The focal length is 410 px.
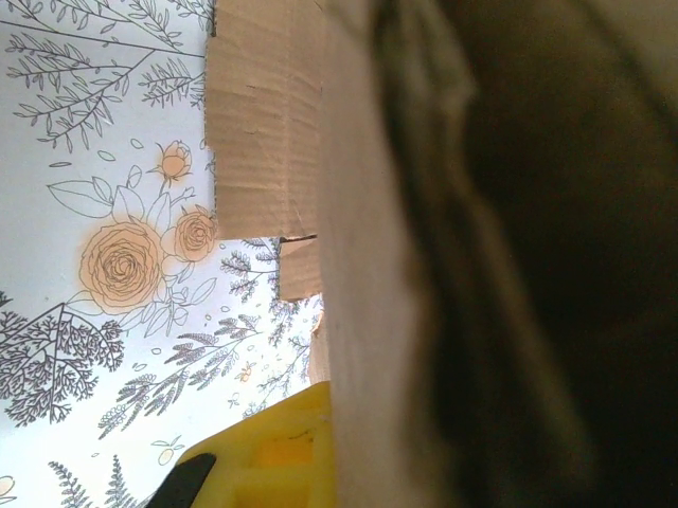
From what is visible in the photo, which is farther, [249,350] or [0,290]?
[249,350]

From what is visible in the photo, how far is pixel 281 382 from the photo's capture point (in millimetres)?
296

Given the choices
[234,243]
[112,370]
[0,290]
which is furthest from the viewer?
[234,243]

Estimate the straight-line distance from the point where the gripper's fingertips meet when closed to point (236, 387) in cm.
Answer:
18.2

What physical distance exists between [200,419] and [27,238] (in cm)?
13.3

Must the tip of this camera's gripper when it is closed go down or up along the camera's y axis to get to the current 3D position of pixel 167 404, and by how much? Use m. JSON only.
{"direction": "down", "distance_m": 0.043}

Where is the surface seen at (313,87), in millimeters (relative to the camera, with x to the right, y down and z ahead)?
(-21, -119, 292)

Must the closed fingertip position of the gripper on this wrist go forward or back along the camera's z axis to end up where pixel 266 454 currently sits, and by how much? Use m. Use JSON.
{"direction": "back", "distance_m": 0.021}

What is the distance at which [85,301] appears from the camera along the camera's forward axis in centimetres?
16.9

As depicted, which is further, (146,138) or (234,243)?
(234,243)

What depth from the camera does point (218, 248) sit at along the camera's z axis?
9.12 inches

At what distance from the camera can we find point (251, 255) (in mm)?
256

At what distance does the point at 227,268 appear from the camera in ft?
0.784

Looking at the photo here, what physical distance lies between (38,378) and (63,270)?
0.138 ft

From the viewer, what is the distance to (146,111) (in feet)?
0.610

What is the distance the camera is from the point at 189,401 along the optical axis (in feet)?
0.731

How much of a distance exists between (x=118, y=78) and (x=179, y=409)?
0.534ft

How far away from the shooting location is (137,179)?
0.185 metres

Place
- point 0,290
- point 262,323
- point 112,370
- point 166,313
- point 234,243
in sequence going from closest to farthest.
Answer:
1. point 0,290
2. point 112,370
3. point 166,313
4. point 234,243
5. point 262,323

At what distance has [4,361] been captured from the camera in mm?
146

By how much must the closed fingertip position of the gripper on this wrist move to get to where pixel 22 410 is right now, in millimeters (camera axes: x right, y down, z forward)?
(-121, 24, 59)

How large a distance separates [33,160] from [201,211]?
80 mm

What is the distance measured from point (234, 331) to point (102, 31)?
0.164m

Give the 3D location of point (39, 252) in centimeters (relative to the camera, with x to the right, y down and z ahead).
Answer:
(-11.4, -0.1, 15.3)

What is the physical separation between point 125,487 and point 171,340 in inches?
2.76

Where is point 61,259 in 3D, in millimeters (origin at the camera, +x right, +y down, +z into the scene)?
(-110, 2, 160)

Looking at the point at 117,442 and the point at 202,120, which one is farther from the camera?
the point at 202,120
